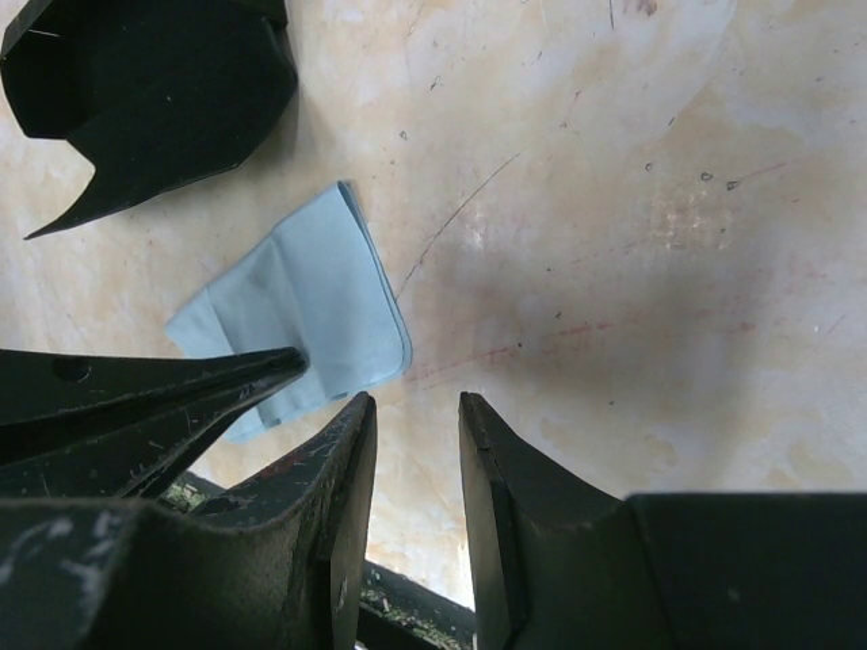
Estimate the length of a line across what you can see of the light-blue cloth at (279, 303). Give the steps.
Actual size ~ 6.7 cm
Endpoints: (253, 251), (328, 401)
Size in the image = sqrt((328 - 253)**2 + (401 - 251)**2) = 168 px
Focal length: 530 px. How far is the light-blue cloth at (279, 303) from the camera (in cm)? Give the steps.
Depth = focal length * actual size / size in the image = 530 * 6.7 / 168 = 21.1 cm
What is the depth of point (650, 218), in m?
0.12
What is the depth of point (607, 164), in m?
0.13
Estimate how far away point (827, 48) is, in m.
0.10
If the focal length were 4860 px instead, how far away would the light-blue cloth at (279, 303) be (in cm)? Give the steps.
Depth = focal length * actual size / size in the image = 4860 * 6.7 / 168 = 193.8 cm
